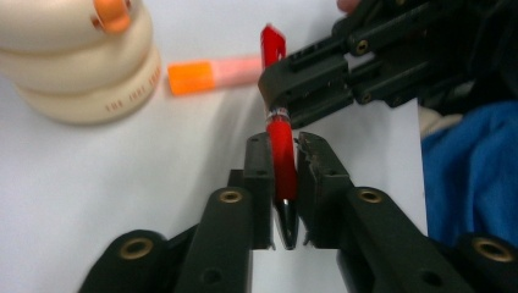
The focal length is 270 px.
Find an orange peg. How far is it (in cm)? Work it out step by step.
Position in the image: (111, 12)
Edge pixels: (98, 17), (130, 17)
Size in pixels = 130 - 98 = 32 px
Real size ≈ 1.7 cm
Distance = focal length * real size / size in pixels = 270 * 1.7 / 32 = 14.3 cm
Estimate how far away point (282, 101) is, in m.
0.107
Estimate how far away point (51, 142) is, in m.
0.190
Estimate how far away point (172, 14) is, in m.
0.282
